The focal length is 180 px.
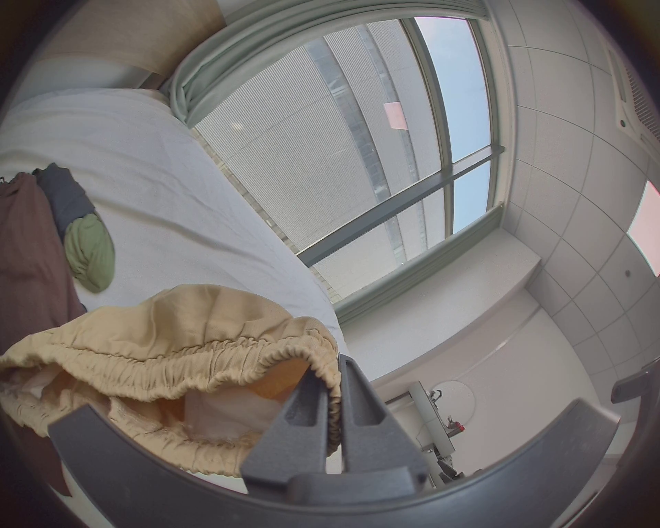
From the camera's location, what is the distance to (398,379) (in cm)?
182.4

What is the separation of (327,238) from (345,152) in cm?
71.7

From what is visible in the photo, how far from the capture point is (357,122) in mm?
1006

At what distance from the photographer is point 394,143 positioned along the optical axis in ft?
3.832

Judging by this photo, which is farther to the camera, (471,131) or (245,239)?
(471,131)

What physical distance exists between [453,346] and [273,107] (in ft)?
9.792

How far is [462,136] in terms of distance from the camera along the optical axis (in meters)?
1.218

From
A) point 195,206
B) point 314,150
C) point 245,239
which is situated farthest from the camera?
point 314,150

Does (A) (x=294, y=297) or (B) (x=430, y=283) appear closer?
(A) (x=294, y=297)

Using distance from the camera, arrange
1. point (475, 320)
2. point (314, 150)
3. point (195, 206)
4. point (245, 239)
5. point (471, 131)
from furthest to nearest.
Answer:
point (475, 320) → point (471, 131) → point (314, 150) → point (245, 239) → point (195, 206)

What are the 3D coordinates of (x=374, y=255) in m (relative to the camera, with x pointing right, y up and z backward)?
(0.444, 0.085, -1.722)

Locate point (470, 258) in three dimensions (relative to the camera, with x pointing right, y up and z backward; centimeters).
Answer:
(181.0, 7.1, -191.3)

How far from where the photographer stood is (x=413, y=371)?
1.823m

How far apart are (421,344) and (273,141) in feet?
7.244

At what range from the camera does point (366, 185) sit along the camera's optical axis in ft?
4.434

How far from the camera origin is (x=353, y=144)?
110.7cm

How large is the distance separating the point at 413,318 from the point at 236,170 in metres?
2.156

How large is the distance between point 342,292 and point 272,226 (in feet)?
3.382

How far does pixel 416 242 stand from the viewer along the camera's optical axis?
1790 mm

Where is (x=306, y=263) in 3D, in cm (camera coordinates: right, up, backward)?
(-19.9, 0.6, -151.4)

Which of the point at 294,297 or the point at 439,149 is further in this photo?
the point at 439,149

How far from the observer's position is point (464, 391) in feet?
5.063

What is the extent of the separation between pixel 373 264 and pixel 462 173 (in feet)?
4.257
